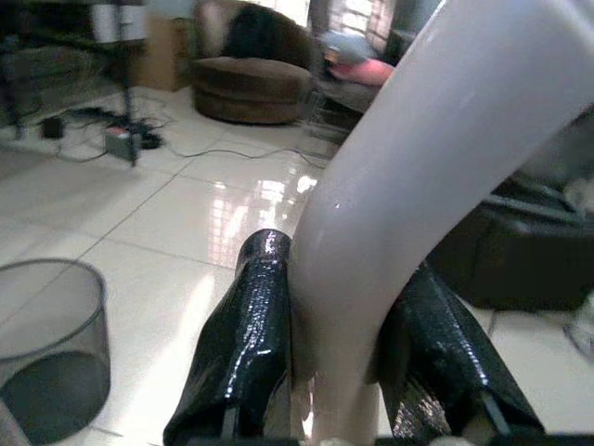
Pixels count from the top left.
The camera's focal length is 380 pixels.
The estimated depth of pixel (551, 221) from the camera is 956 mm.
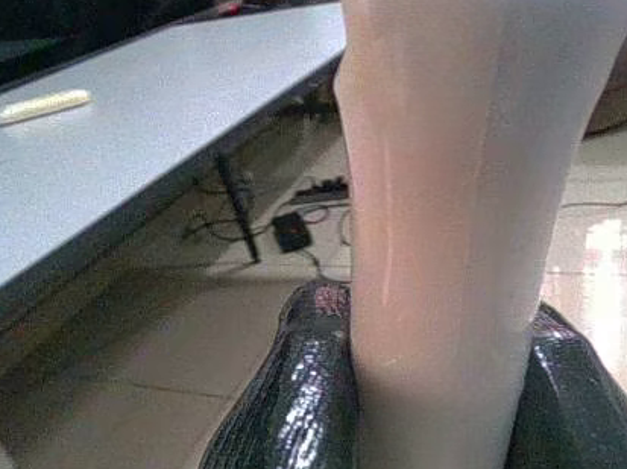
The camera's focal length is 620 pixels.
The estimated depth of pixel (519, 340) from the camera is 64 mm.
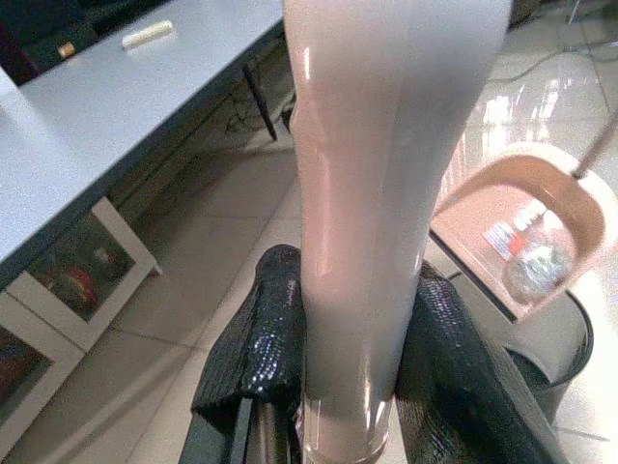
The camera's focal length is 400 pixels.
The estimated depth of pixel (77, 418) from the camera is 957 mm.
